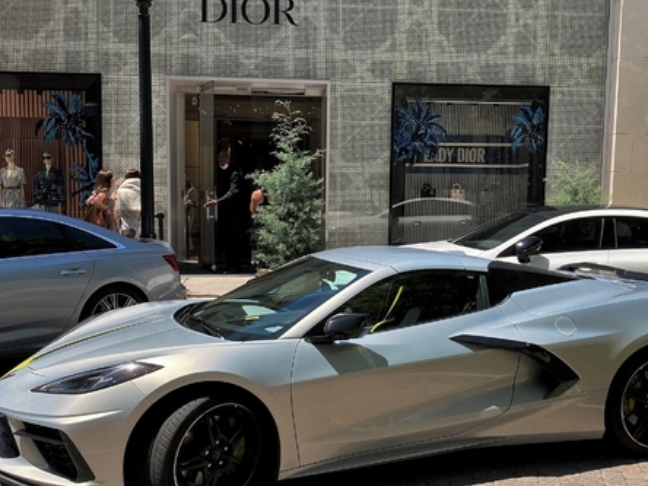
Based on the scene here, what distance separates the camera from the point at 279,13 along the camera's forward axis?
13187mm

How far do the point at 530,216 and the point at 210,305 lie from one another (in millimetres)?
4350

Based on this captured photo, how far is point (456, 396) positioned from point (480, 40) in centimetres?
1027

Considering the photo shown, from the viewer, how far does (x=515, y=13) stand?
1336 cm

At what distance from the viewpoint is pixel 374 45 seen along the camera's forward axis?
43.7 ft

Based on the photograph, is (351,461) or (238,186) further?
(238,186)

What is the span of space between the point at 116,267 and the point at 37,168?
7.07 m

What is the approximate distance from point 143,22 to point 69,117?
432cm

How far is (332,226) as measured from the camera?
13.6 m

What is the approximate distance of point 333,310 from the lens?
169 inches

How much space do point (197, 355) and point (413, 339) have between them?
122 cm

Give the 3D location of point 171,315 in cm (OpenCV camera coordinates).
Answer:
(-97, 47, 494)

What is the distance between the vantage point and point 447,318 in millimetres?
4516

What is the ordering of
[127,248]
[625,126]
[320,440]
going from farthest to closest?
[625,126] → [127,248] → [320,440]

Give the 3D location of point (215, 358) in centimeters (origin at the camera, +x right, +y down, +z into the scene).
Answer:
(-56, 59, 397)

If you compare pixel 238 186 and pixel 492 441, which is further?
pixel 238 186

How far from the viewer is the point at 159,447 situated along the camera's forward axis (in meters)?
3.80

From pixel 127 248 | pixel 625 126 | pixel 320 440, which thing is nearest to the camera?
pixel 320 440

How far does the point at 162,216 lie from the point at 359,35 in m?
4.63

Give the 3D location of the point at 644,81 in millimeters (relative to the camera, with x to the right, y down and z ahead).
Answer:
(5601, -2833, 13012)

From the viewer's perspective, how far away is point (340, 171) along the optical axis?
1350 centimetres

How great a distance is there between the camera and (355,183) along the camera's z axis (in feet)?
44.4
